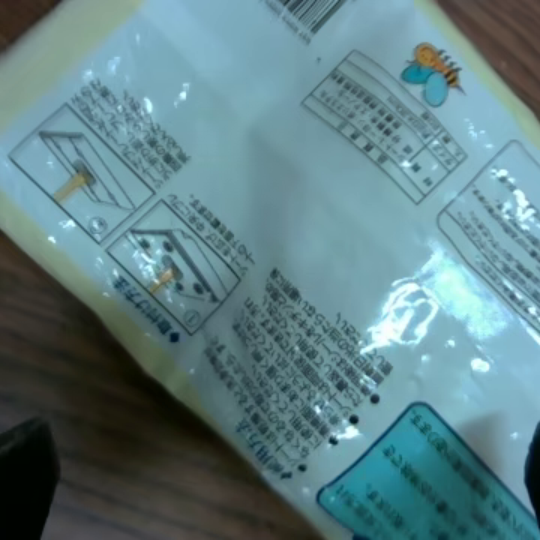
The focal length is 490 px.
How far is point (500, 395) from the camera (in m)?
0.121
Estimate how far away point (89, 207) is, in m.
0.114
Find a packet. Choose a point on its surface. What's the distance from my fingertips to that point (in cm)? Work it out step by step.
Where the fingertips would meet: at (288, 446), depth ≈ 9.5 cm
Packet: at (269, 167), depth ≈ 12.1 cm
Forward = object depth - fingertip depth = 12.1 - 9.5 = 2.6 cm
Right of the fingertips ≈ -0.5 cm
Down from the fingertips ≈ -6.0 cm
Straight-line distance = sqrt(forward^2 + right^2 + down^2) = sqrt(2.6^2 + (-0.5)^2 + (-6.0)^2) = 6.6 cm
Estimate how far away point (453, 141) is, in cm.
12.7
